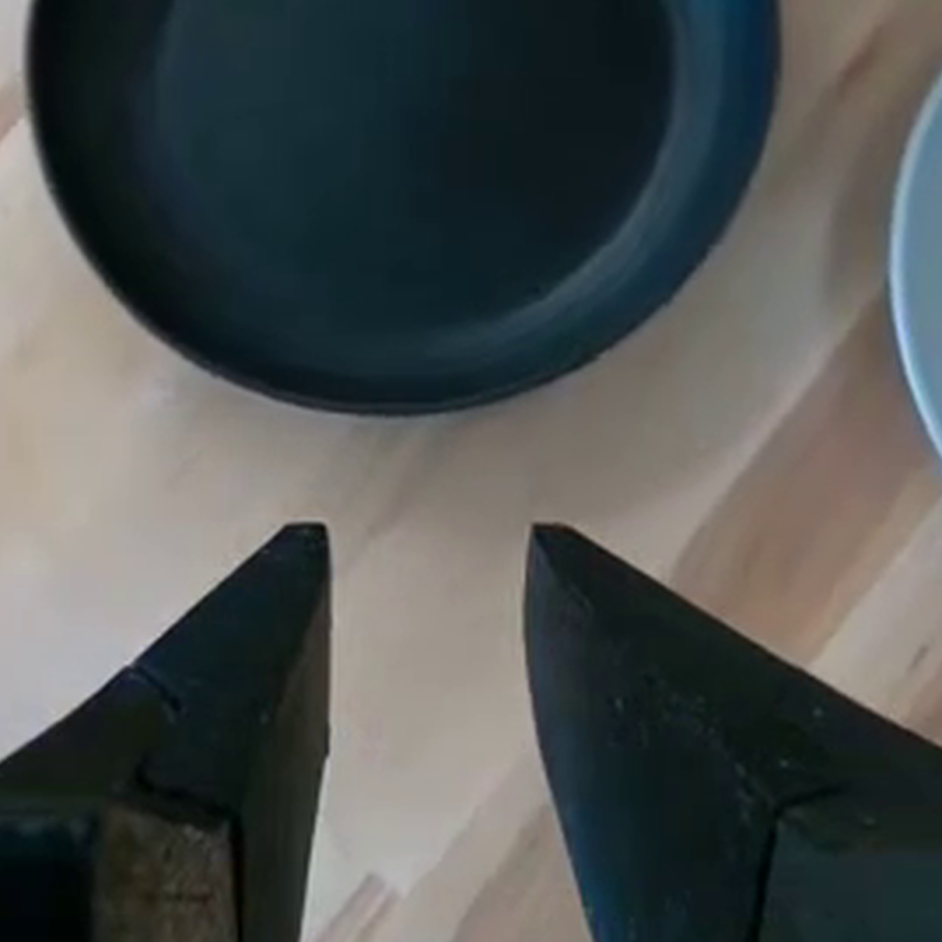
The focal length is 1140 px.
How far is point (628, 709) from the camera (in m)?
0.079
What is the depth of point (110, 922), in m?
0.036
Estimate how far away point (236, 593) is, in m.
0.087
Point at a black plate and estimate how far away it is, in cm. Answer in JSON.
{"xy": [400, 61], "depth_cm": 31.6}
